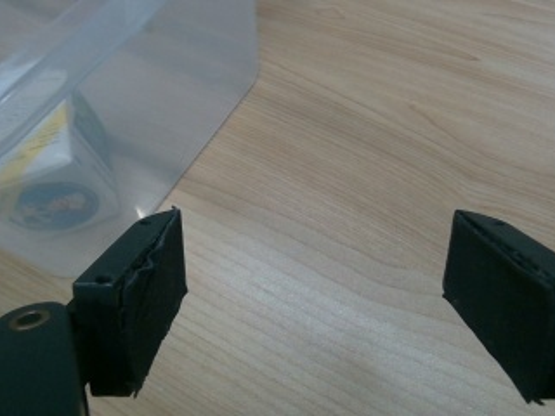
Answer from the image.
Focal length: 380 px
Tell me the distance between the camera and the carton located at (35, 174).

14.6 centimetres

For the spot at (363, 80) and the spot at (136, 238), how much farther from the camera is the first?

14.9 centimetres

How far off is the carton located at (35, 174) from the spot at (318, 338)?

13.2 centimetres

